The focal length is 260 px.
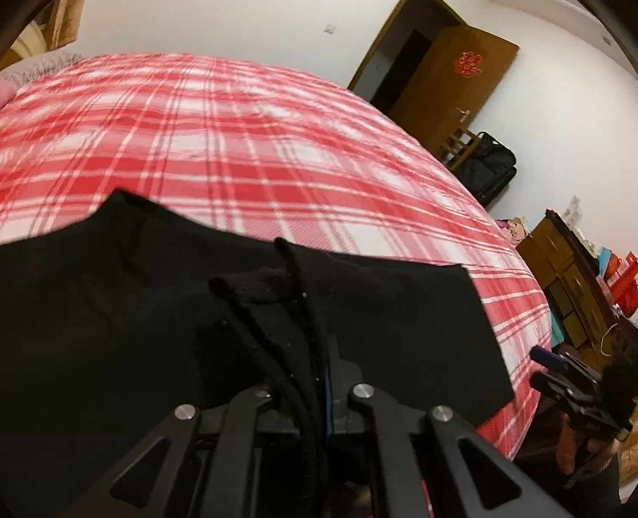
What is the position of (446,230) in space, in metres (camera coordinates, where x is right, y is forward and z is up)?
(0.208, 0.377, 0.050)

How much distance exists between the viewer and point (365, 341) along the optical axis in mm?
151

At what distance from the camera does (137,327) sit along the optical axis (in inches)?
3.80

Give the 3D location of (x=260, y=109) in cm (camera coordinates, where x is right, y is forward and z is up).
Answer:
(-10.5, 40.6, 27.9)

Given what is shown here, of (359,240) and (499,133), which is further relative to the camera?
(499,133)

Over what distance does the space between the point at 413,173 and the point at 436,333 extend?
0.422m

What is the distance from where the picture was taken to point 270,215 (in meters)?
0.221

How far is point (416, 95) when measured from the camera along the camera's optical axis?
2267 millimetres

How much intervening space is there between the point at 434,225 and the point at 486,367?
229 millimetres

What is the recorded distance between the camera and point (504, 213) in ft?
5.698

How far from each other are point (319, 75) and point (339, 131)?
200.7 centimetres

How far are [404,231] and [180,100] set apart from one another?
433 mm

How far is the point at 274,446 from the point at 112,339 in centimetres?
8.9

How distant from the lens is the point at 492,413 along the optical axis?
167mm

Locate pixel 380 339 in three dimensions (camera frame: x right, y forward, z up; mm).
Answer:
(41, 157, -52)

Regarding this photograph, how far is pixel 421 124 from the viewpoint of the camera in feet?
7.469

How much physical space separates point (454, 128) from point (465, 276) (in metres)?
2.413

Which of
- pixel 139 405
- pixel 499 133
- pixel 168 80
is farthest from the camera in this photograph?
pixel 499 133

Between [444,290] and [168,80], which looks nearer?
[444,290]

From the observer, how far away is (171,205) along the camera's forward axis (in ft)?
0.600

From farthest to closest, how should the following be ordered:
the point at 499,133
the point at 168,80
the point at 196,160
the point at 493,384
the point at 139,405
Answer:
the point at 499,133, the point at 168,80, the point at 196,160, the point at 493,384, the point at 139,405

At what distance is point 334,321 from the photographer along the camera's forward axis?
150mm

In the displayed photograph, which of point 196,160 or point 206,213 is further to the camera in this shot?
point 196,160
